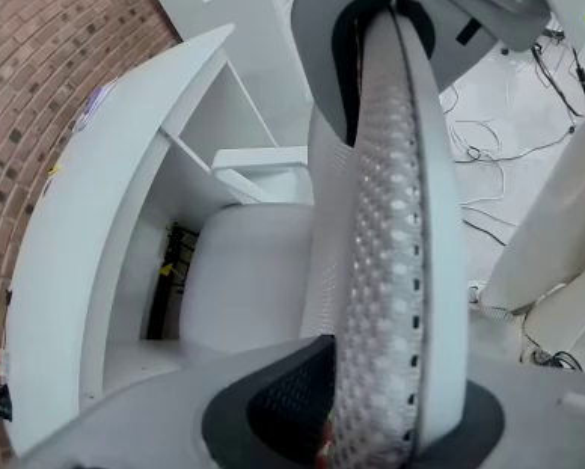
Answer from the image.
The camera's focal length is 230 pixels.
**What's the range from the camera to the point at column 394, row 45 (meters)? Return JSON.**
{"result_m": 0.080}

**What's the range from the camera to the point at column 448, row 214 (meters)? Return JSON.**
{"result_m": 0.055}

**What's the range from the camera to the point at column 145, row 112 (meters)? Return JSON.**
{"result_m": 0.426}

